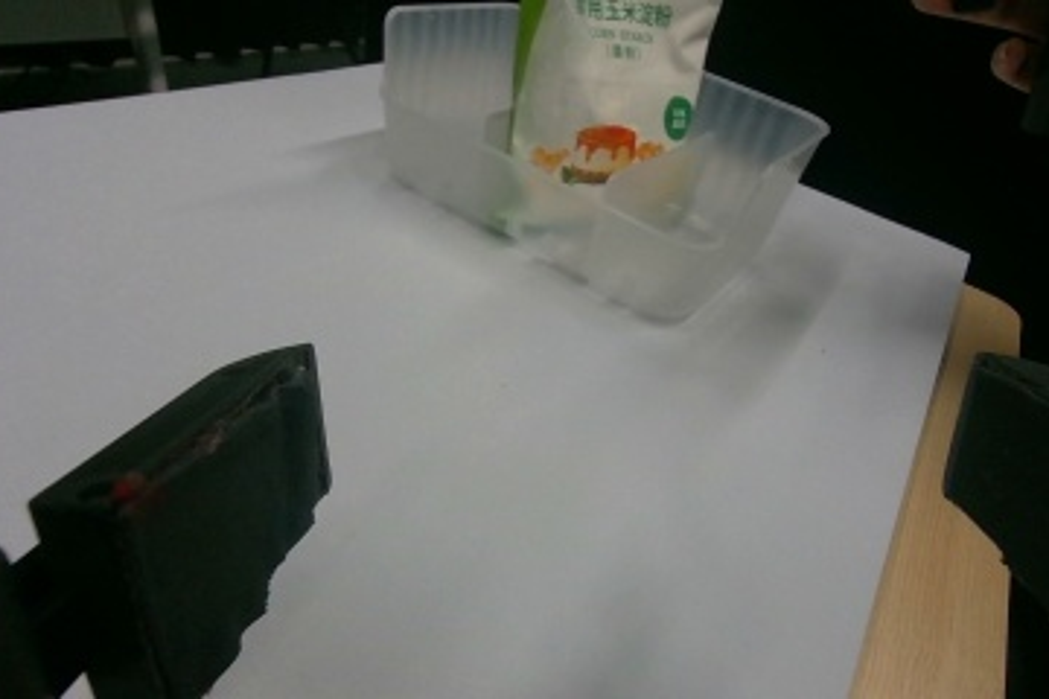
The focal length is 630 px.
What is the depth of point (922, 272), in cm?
45.0
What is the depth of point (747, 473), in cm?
25.6
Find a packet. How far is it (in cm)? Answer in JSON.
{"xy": [610, 50], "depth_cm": 32.8}
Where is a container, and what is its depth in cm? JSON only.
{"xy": [657, 240], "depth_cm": 29.7}
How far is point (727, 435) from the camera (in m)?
0.271
